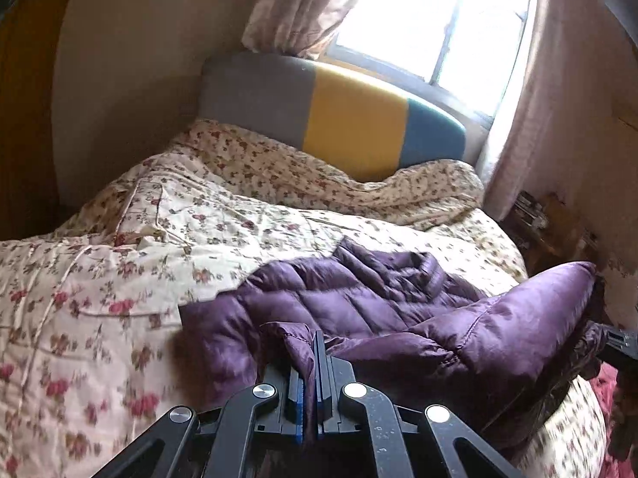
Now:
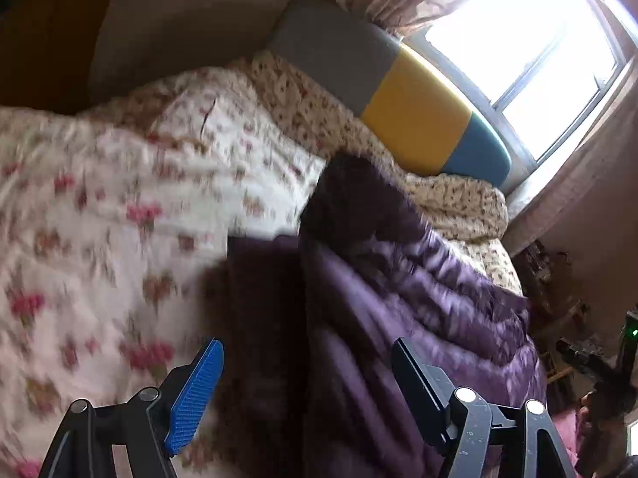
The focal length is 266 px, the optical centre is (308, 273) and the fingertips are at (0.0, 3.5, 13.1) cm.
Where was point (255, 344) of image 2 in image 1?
[218, 380]
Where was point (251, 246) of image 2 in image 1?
[199, 308]
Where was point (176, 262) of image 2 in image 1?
[150, 335]
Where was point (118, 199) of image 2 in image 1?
[100, 301]
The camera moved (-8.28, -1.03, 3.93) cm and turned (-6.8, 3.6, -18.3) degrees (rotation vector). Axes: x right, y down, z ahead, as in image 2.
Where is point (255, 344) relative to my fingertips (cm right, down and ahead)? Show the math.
Same point in image 1: (218, 380)
Lens distortion: too large to triangulate
Estimated depth ~ 15.0 cm
Right of the camera ~ -3.1 cm
Down from the camera ~ 4.2 cm
Offset = (right, down, depth) - fingertips = (-3.1, 4.2, 15.0) - (0.0, 3.5, 13.1) = (-3.1, 0.7, 1.9) cm
Would closing now pinch that exact spot? no
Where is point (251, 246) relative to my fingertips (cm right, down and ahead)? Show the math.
Same point in image 1: (199, 308)
Lens distortion: too large to triangulate
Estimated depth ~ 18.5 cm
Right of the camera = (x - centre x) * depth / focal length = (251 - 308) * 18.5 / 266 = -4.0 cm
Down from the camera = (y - centre y) * depth / focal length = (246 - 273) * 18.5 / 266 = -1.9 cm
Offset = (right, down, depth) - fingertips = (-4.0, -1.9, 18.5) - (0.0, 3.5, 13.1) = (-4.0, -5.4, 5.4) cm
Would closing now pinch that exact spot? no
